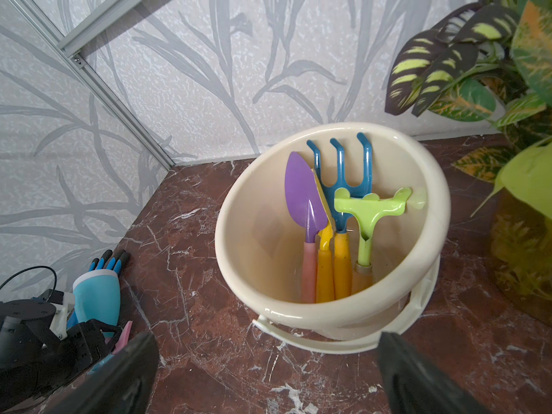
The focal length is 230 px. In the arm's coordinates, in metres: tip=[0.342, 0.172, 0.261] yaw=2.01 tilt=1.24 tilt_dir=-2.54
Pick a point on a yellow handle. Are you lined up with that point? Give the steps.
Yellow handle: pixel (325, 272)
Going straight down, the gripper lands at: (361, 403)
Offset right in the image: about -0.005 m
Offset up in the image: about 0.119 m
Image right, in the arm's axes = (cos(yaw), sin(yaw)) = (cos(2.01), sin(2.01)) = (-0.425, 0.905)
Image up, in the arm's axes = (-sin(yaw), cos(yaw)) = (-0.905, -0.425)
Move = offset right * image right + offset up * image up = -0.005 * (-0.425, 0.905) + 0.119 * (-0.905, -0.425) = (-0.106, -0.055) m
New position = tip + move = (0.342, 0.172) + (-0.106, -0.055) = (0.236, 0.117) m
Length of the move = sqrt((-0.106)^2 + (-0.055)^2) = 0.119 m
Lined up (within 0.02 m)? 0.119 >= 0.02, so no
